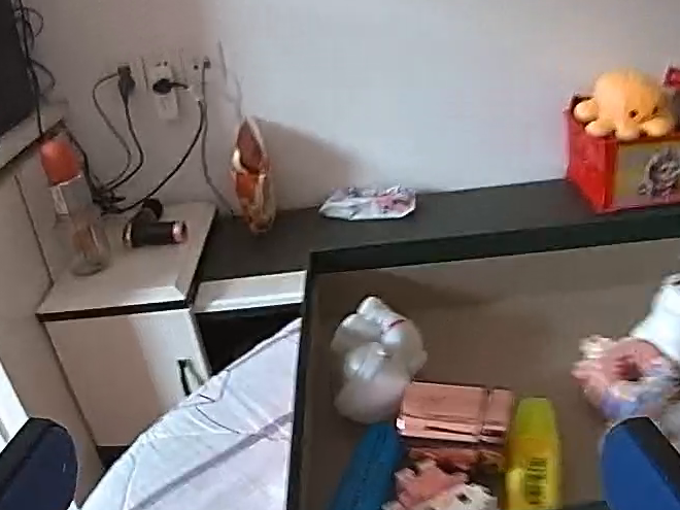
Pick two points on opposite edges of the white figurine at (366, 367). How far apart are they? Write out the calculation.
Real size ≈ 6.5 cm
Edge pixels: (340, 413), (398, 314)
Size in pixels = √((398 − 340)² + (413 − 314)²) = 115 px
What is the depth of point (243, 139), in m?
1.27
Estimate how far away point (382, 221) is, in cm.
129.0
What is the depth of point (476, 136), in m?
1.36
